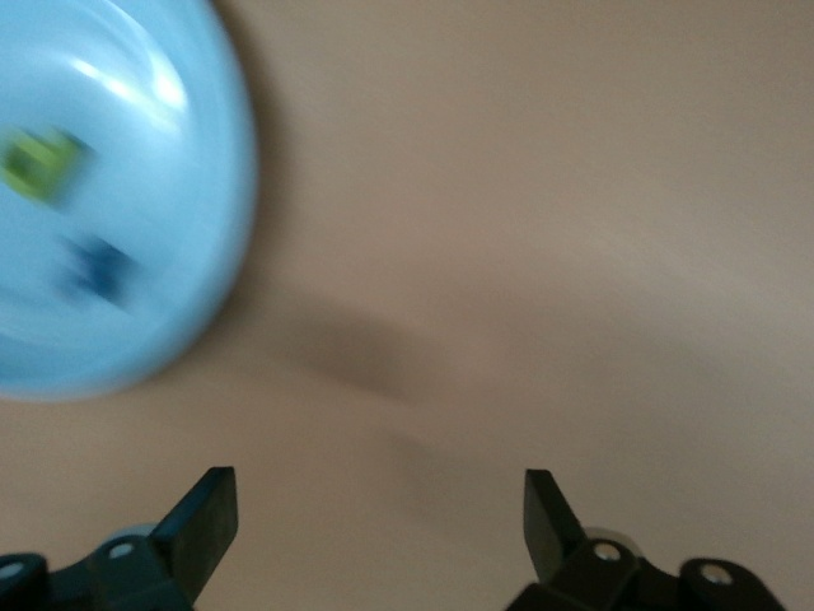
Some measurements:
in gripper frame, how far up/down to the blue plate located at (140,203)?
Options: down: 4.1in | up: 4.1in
up: 4.1in
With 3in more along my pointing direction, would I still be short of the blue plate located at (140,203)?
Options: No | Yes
No
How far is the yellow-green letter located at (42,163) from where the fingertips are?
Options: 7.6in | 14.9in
7.6in
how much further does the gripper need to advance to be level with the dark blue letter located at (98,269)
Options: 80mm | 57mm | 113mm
57mm
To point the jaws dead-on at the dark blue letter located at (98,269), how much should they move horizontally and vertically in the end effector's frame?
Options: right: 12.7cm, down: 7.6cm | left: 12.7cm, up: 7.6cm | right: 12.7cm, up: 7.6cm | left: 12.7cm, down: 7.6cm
left: 12.7cm, up: 7.6cm
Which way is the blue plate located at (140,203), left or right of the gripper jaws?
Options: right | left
left
